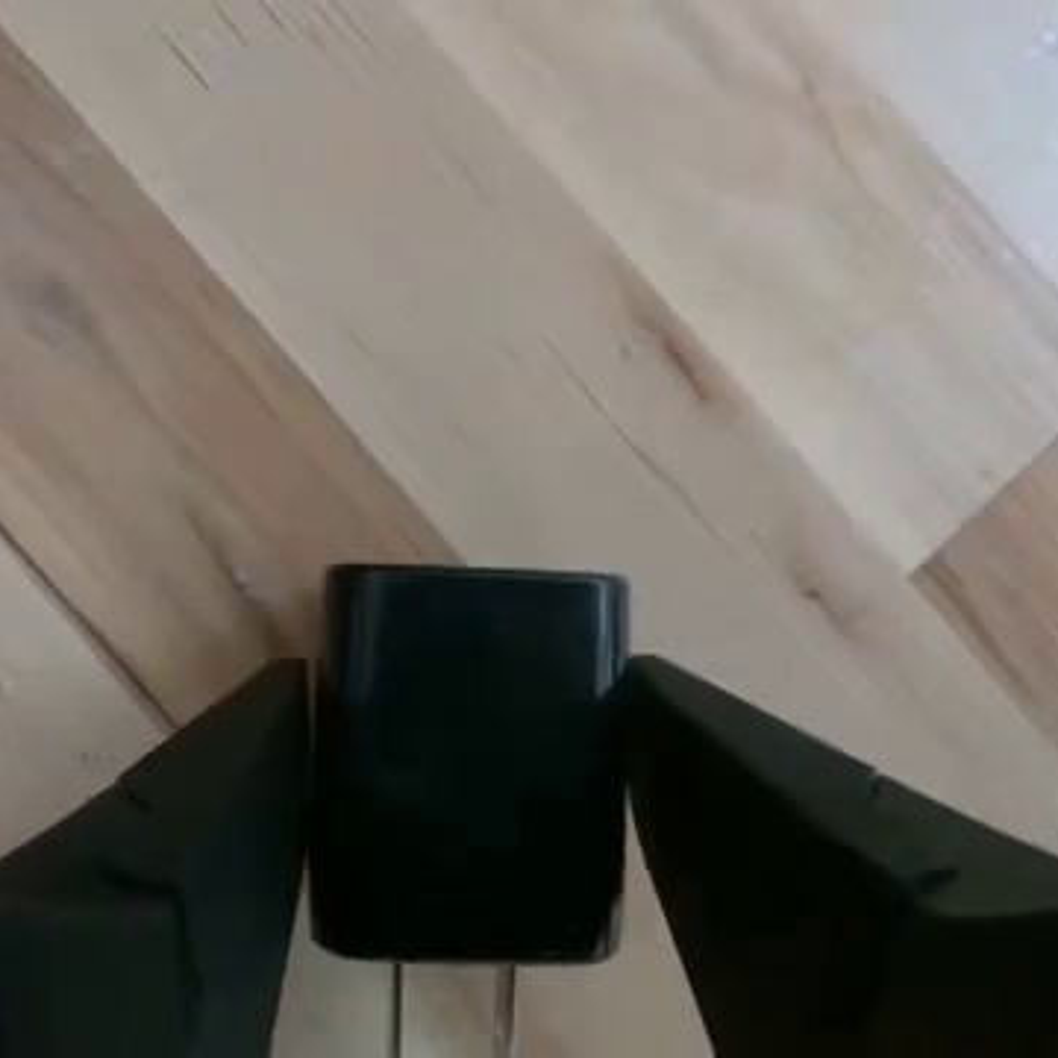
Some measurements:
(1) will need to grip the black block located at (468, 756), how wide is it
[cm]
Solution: Probably around 3.2 cm.
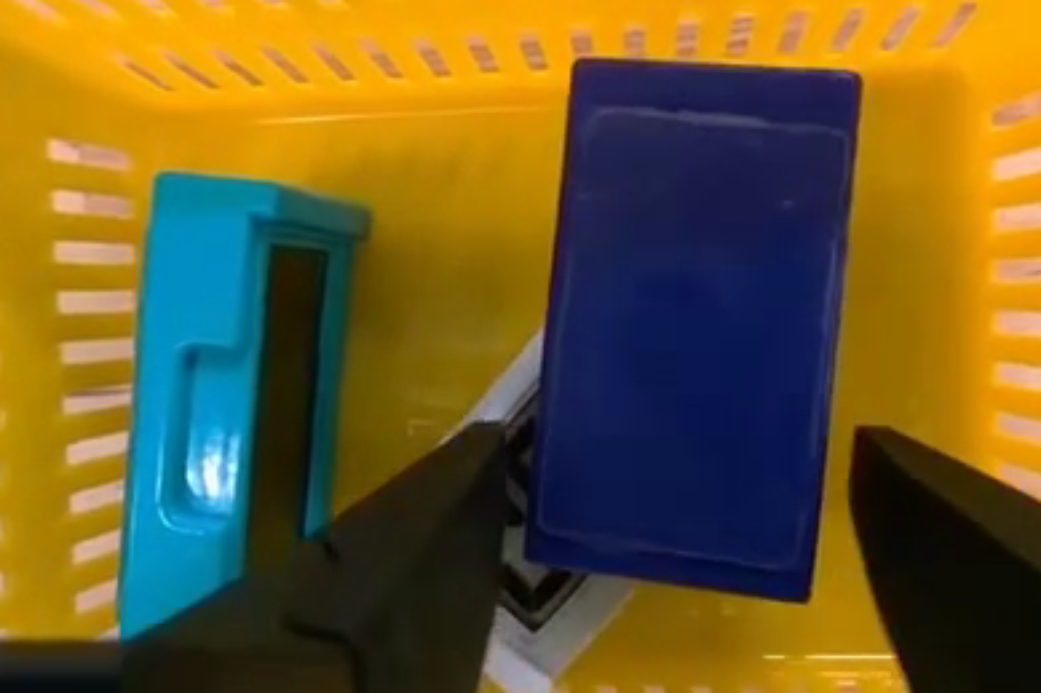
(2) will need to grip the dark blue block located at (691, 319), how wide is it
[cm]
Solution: Probably around 3.1 cm.
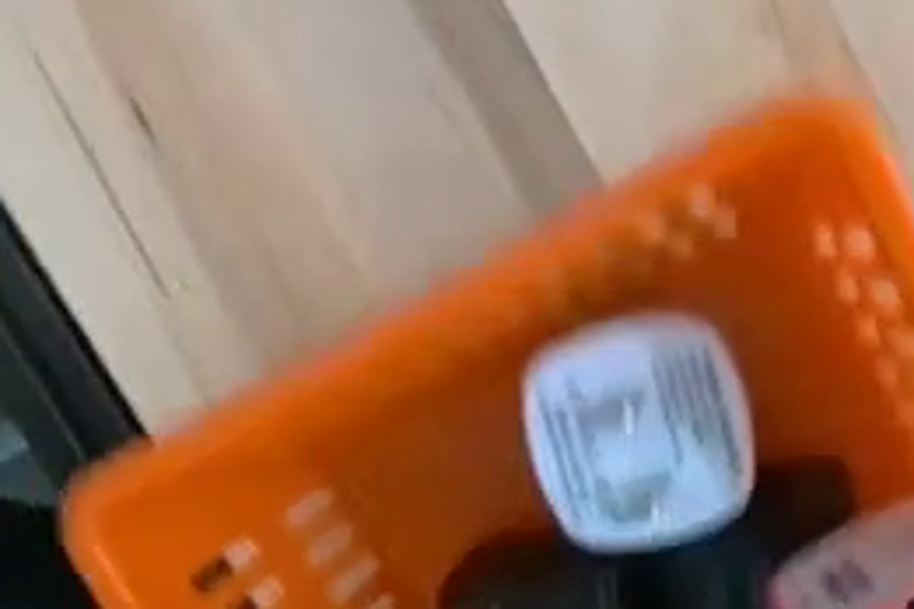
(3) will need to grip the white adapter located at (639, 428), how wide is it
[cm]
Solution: Probably around 3.1 cm.
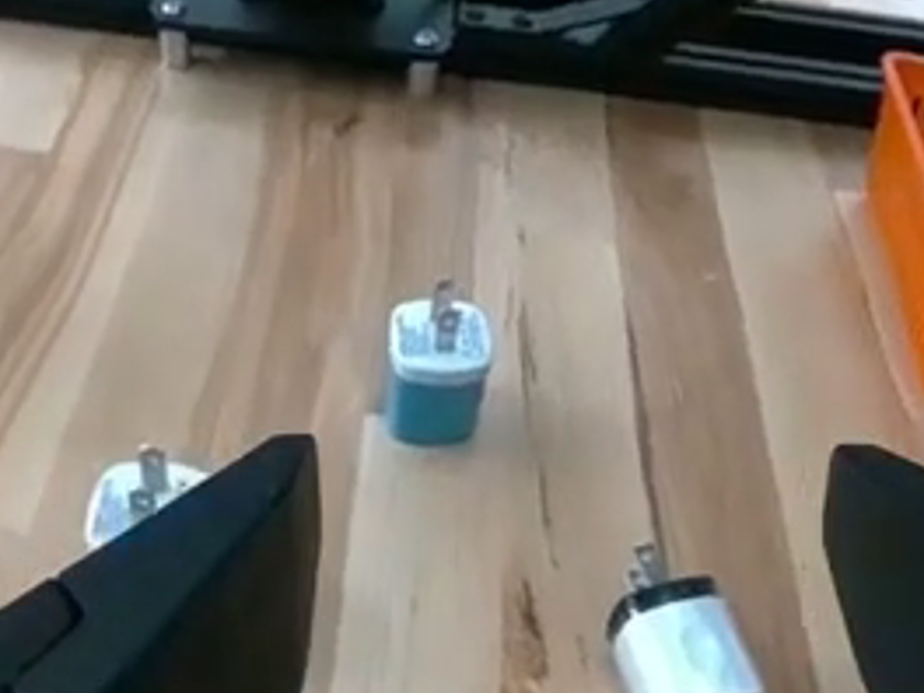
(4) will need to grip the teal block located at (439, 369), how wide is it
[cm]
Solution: Probably around 3.0 cm.
